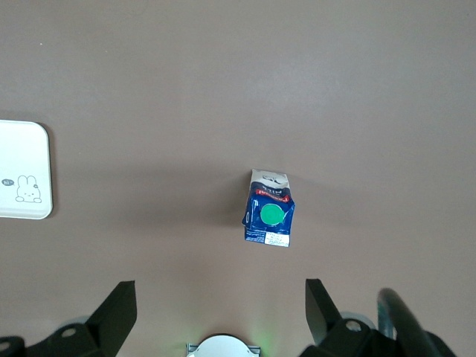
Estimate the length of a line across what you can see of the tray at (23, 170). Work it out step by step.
Physical size ≈ 22.4 cm
Edges: (26, 121), (26, 219)
Size in pixels = 219 - 121 = 98 px
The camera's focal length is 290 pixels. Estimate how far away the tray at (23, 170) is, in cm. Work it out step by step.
Distance from the camera = focal length · physical size / size in pixels = 290 · 22.4 / 98 = 66.3 cm
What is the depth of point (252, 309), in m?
0.697
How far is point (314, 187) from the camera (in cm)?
63.1
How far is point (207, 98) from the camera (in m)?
0.599
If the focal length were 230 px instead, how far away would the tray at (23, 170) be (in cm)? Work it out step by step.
Distance from the camera = focal length · physical size / size in pixels = 230 · 22.4 / 98 = 52.6 cm
